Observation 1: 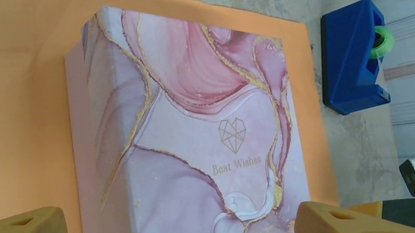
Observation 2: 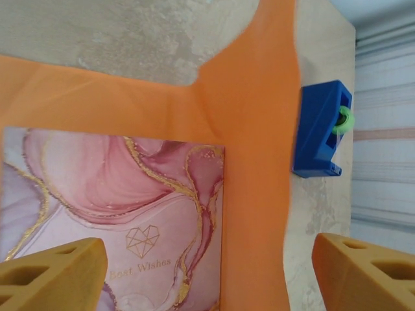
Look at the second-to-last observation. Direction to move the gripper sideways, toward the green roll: right.
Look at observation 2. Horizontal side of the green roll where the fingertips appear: left
